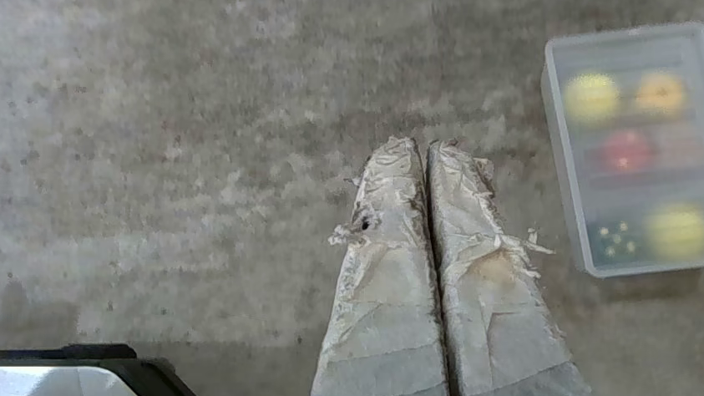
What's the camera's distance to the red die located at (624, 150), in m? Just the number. 0.596
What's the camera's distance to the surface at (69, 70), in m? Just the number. 0.760
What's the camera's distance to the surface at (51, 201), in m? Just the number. 0.716
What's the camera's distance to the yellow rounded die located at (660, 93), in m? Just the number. 0.601
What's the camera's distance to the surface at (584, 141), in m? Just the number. 0.603
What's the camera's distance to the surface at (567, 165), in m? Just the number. 0.573
